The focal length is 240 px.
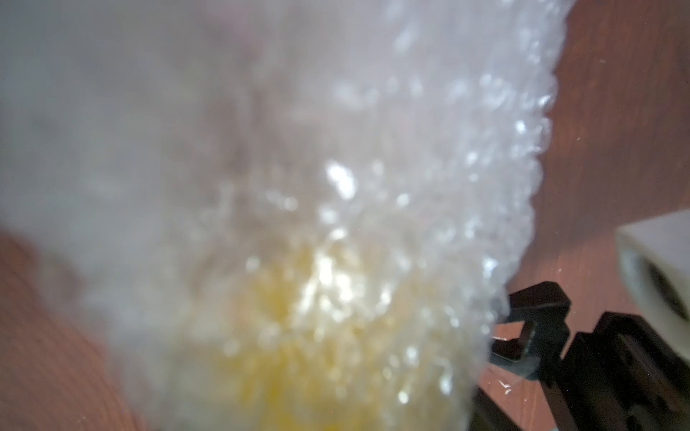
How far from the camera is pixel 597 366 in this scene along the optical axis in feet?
0.452

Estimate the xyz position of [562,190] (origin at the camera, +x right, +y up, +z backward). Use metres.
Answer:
(0.153, 0.019, -0.166)

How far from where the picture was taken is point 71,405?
0.365 feet

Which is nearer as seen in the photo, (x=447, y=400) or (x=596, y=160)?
(x=447, y=400)

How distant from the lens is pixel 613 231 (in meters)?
0.198

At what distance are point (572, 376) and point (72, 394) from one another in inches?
10.80

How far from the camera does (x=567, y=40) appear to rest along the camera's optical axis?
133 millimetres

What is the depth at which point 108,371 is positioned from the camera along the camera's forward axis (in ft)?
0.367

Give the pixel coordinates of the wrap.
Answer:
(336, 224)

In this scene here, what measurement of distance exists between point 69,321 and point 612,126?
12.63 inches

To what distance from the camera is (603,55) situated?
143 mm

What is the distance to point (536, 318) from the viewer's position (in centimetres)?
16.3

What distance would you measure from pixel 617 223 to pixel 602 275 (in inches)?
1.76

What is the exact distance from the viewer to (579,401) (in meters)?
0.146

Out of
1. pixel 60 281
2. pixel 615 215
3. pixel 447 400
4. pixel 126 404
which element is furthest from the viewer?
pixel 615 215

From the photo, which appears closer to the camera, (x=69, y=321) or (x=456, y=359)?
(x=69, y=321)

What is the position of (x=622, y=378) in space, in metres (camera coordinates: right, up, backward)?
(0.152, -0.079, -0.130)

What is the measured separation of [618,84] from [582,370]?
0.555 ft
